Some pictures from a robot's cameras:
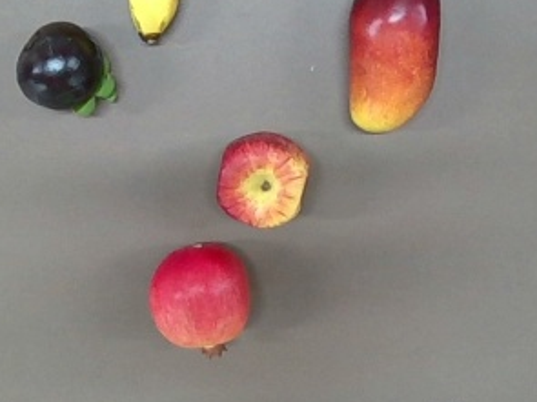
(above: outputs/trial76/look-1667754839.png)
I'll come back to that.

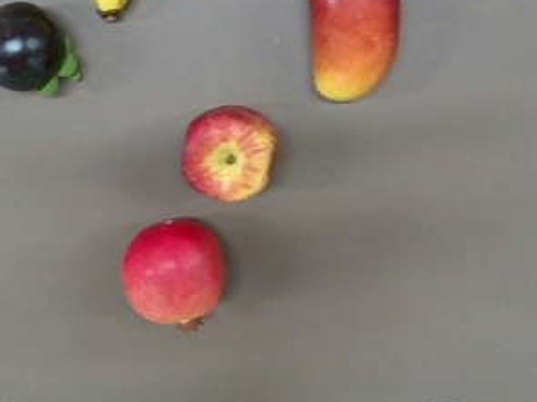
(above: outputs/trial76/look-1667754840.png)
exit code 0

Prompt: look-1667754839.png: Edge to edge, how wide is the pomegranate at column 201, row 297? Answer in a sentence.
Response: The pomegranate at column 201, row 297 is roughly 7.6 centimetres across.

